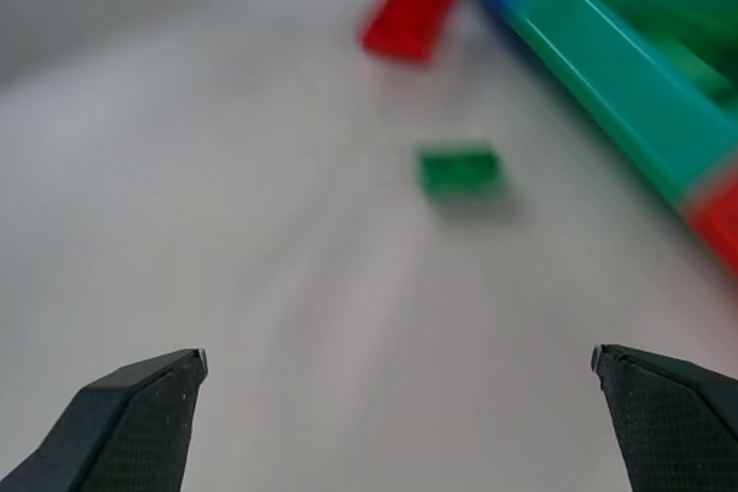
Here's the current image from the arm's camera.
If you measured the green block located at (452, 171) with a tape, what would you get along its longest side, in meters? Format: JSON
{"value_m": 0.031}

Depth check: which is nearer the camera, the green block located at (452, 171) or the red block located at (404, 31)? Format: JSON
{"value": "green block"}

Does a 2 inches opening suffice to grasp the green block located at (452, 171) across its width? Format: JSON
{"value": true}

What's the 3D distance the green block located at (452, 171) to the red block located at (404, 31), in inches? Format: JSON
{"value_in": 3.7}

